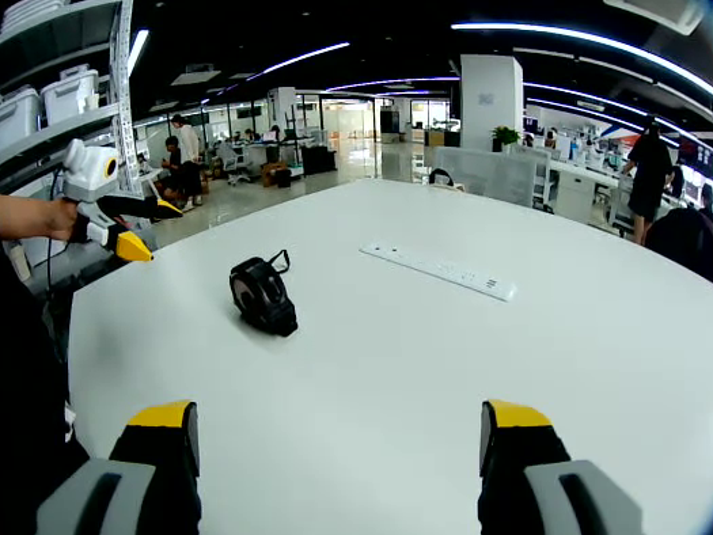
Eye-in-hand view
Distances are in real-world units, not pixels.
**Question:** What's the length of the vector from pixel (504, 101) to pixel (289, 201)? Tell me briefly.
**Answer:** That's roughly 4762 mm.

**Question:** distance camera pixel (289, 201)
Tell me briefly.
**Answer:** Close to 917 mm.

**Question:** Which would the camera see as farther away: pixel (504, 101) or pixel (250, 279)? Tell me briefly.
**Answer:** That's pixel (504, 101).

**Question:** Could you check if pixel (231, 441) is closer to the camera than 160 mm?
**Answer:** no

